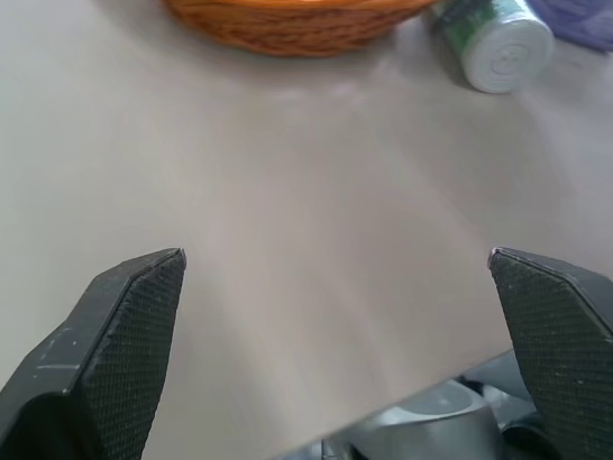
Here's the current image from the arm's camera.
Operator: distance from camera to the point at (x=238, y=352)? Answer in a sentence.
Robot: The image puts the point at (x=238, y=352) at a depth of 16.7 centimeters.
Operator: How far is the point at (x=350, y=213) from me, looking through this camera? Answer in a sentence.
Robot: From where the picture was taken, the point at (x=350, y=213) is about 22.1 centimeters away.
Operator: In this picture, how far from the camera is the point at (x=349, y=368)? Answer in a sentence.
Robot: The distance from the camera to the point at (x=349, y=368) is 17.4 centimeters.
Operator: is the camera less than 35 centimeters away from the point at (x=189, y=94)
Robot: Yes
